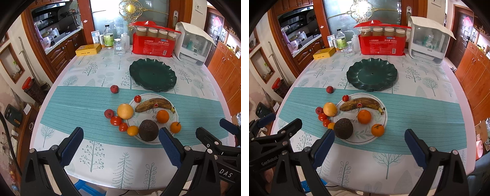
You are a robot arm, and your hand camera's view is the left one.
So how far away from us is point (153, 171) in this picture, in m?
0.211 m
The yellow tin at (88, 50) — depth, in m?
0.561 m
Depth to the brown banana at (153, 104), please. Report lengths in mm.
309 mm
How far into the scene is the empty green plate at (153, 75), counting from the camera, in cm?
42.1 cm
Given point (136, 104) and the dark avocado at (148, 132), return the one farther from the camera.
Point (136, 104)
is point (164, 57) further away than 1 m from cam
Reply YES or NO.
NO
